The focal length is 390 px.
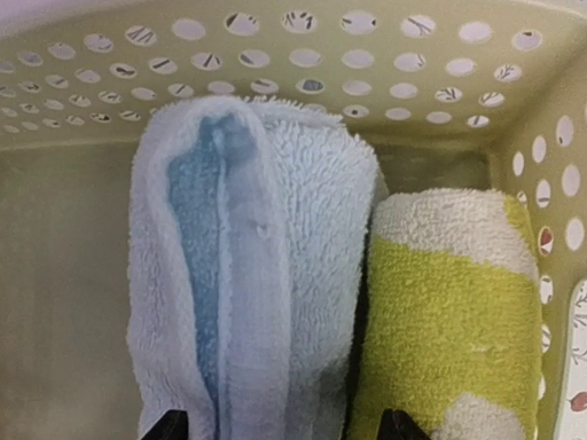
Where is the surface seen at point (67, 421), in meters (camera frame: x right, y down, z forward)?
(-0.106, 0.094, 0.145)

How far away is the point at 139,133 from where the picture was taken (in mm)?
161

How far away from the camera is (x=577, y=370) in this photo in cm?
12.5

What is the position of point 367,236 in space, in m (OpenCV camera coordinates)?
(0.020, 0.005, 0.106)

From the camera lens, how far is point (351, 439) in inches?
3.93

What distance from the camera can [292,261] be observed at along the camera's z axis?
84mm

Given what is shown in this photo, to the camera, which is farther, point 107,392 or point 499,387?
point 107,392

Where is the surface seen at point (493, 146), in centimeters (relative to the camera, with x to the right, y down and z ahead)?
(7.9, -2.9, 13.9)

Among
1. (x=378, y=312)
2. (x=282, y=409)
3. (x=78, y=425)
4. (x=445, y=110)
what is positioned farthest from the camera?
(x=78, y=425)

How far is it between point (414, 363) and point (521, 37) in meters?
0.087

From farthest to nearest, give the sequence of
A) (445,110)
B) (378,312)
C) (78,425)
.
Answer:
1. (78,425)
2. (445,110)
3. (378,312)

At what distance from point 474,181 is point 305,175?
8.8cm

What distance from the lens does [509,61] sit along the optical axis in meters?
0.091

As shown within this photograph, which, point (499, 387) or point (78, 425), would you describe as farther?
point (78, 425)

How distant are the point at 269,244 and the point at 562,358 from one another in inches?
3.41

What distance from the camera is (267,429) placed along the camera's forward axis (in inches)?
2.94

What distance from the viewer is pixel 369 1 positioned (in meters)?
0.080

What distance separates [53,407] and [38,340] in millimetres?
33

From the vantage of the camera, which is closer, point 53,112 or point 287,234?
point 287,234

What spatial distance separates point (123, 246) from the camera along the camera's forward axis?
15.6 centimetres

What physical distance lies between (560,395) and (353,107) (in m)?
0.112

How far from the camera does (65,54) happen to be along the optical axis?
0.102m
